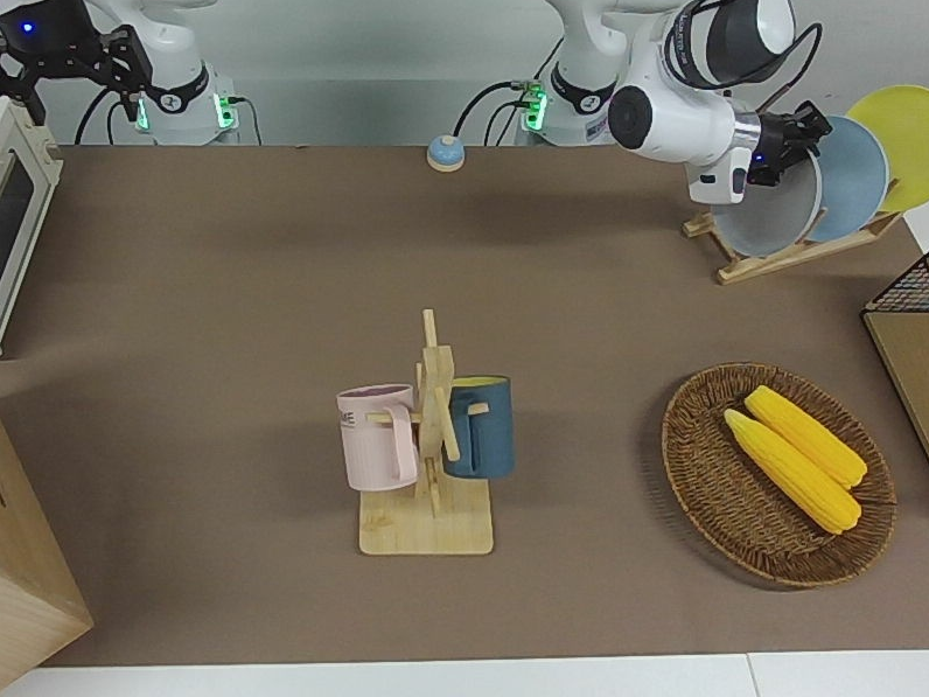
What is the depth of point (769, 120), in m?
0.89
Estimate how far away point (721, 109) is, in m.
0.85
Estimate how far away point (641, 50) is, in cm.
85.2
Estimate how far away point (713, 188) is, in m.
0.90
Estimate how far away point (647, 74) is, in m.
0.82
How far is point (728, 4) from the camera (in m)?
0.76
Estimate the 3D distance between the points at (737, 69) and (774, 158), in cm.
20.5
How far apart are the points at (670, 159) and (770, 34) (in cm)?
17.0
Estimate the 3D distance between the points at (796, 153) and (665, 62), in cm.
27.5
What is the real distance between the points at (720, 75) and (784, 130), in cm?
18.3
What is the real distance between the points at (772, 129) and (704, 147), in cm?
11.7
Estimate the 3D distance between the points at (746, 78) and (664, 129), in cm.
9.5
